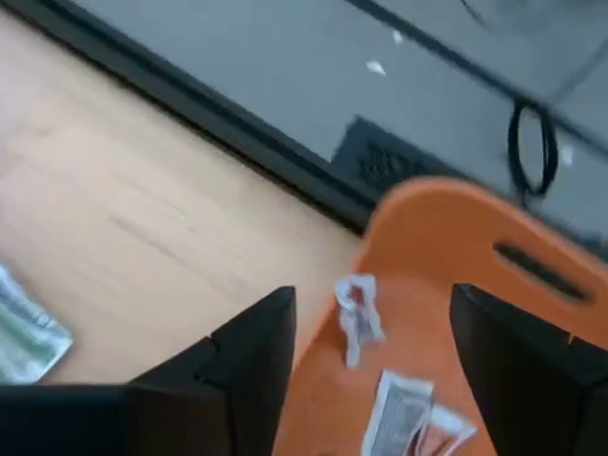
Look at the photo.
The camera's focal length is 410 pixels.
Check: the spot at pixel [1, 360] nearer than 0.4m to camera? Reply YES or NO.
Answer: YES
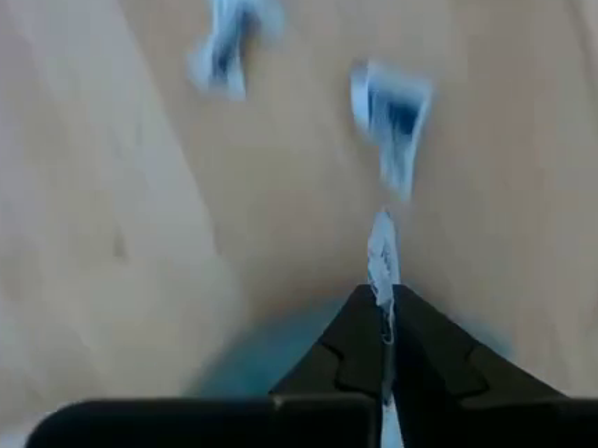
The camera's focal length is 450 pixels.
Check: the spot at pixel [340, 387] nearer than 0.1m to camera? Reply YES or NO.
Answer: YES
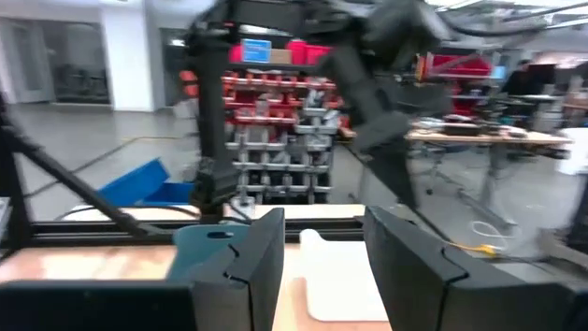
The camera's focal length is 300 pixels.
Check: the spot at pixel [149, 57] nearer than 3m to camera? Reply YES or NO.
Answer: NO
